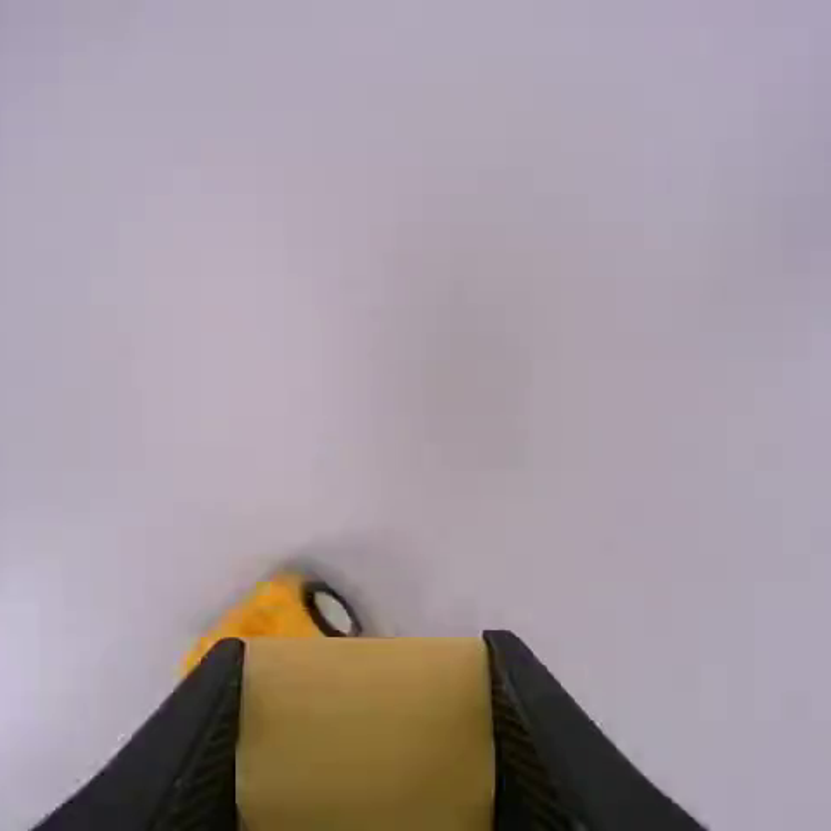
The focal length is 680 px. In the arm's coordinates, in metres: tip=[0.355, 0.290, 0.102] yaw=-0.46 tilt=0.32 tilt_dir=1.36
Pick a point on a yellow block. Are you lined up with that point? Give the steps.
Yellow block: at (366, 736)
Where the gripper would land: (374, 672)
Gap right in the image ≈ 0.000 m
Gap up in the image ≈ -0.002 m
Image right, in the arm's axes = (cos(yaw), sin(yaw)) = (cos(-0.46), sin(-0.46)) = (0.896, -0.444)
Image up, in the arm's axes = (-sin(yaw), cos(yaw)) = (0.444, 0.896)
Move = gap right * image right + gap up * image up = 0.000 * (0.896, -0.444) + (-0.002) * (0.444, 0.896) = (-0.001, -0.002) m
Target = tip + move = (0.355, 0.290) + (-0.001, -0.002) = (0.354, 0.288) m
Distance to move = sqrt((-0.001)^2 + (-0.002)^2) = 0.002 m
Lined up (within 0.02 m)? 0.002 < 0.02, so yes
